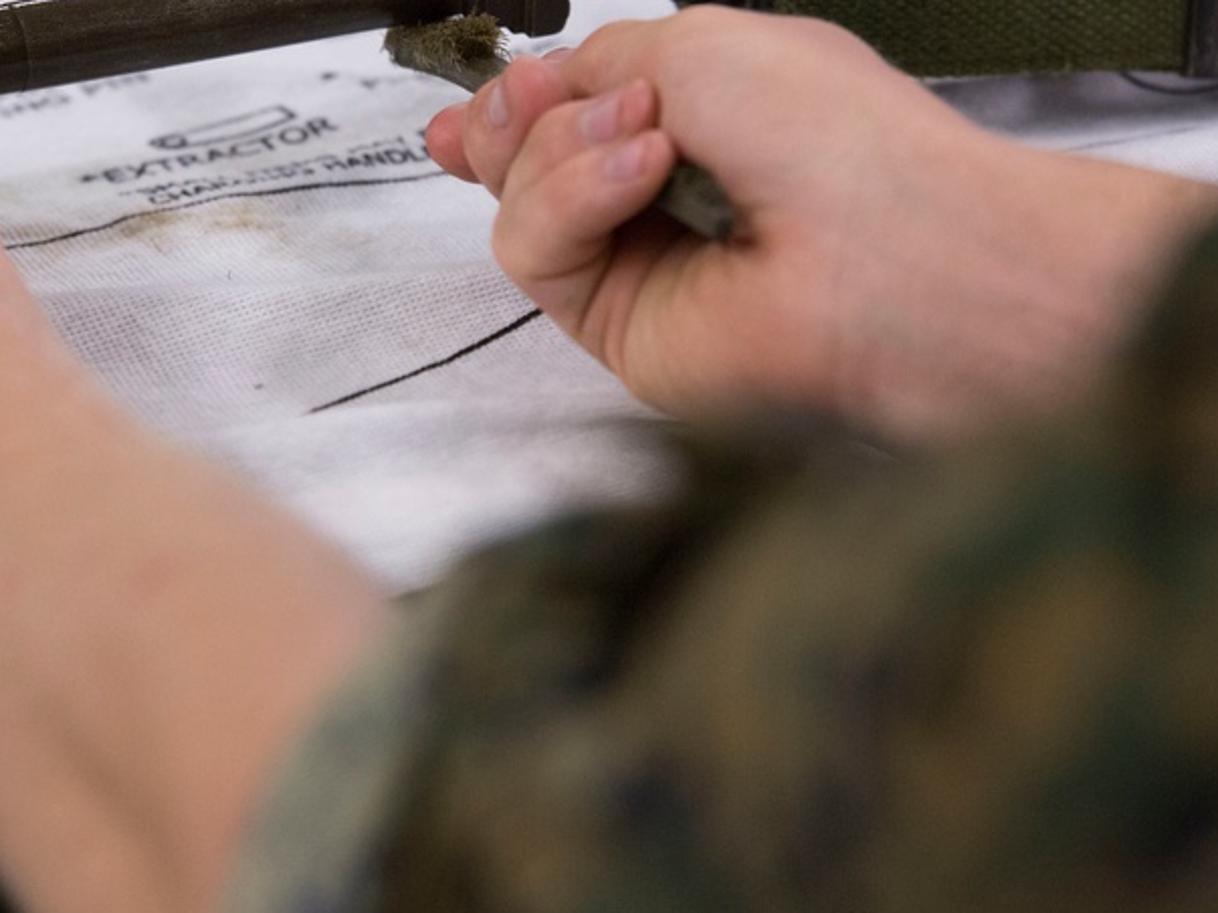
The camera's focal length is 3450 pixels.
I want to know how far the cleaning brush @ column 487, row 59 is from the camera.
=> 90.6 cm
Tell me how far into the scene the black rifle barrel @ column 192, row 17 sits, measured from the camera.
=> 89.8 cm
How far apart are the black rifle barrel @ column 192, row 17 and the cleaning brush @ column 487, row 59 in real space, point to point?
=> 7.8 cm
